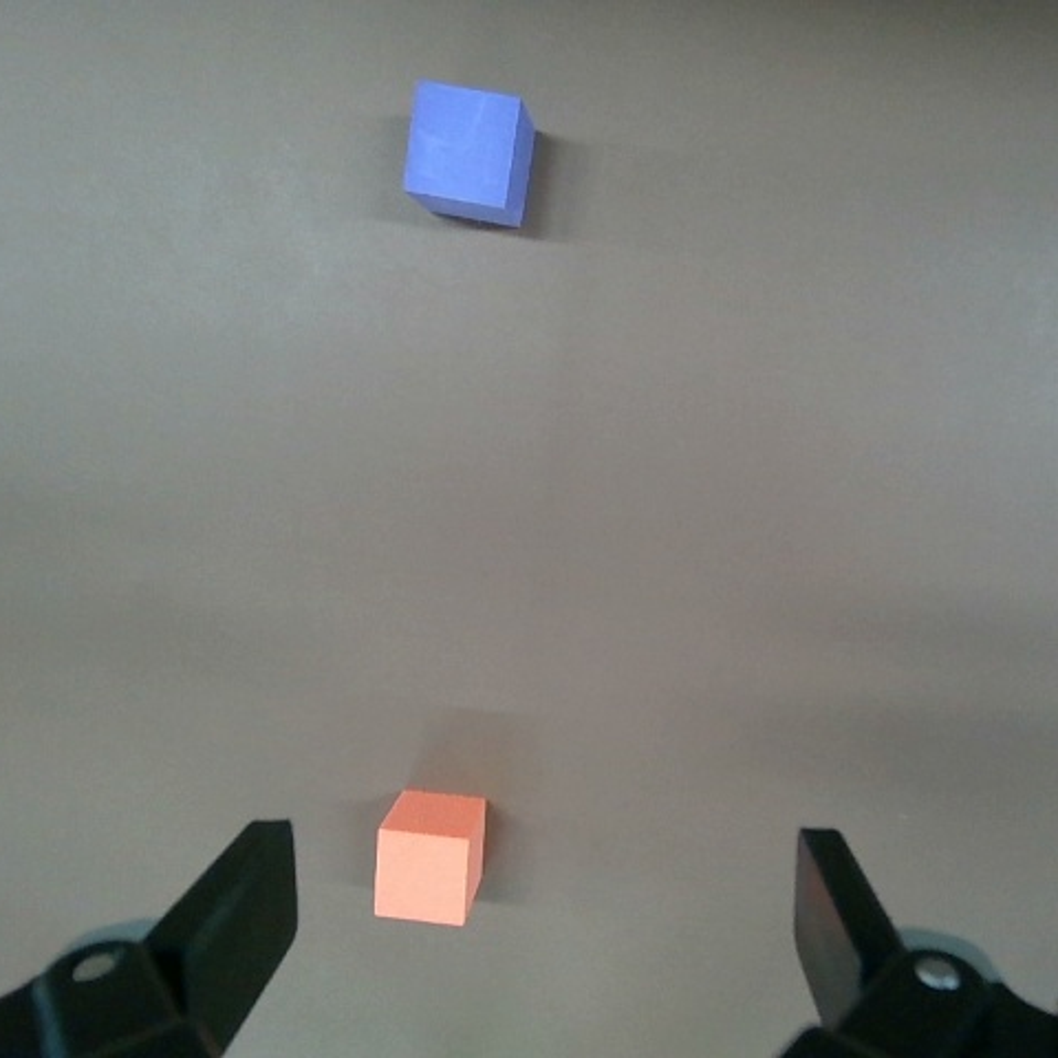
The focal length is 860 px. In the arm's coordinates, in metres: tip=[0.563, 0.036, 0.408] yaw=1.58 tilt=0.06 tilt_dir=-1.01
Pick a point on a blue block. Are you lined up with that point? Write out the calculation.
Blue block: pixel (468, 133)
Where the gripper would land: (618, 530)
Error right in the picture: about -0.079 m
Error up in the picture: about 0.235 m
Picture right, in the arm's axes = (cos(yaw), sin(yaw)) = (cos(1.58), sin(1.58)) = (-0.009, 1.000)
Picture up, in the arm's axes = (-sin(yaw), cos(yaw)) = (-1.000, -0.009)
Move = error right * picture right + error up * picture up = -0.079 * (-0.009, 1.000) + 0.235 * (-1.000, -0.009) = (-0.234, -0.081) m
Target = tip + move = (0.563, 0.036) + (-0.234, -0.081) = (0.329, -0.045) m
Length of the move = sqrt((-0.234)^2 + (-0.081)^2) = 0.248 m
Lined up (within 0.02 m)? 0.248 >= 0.02, so no
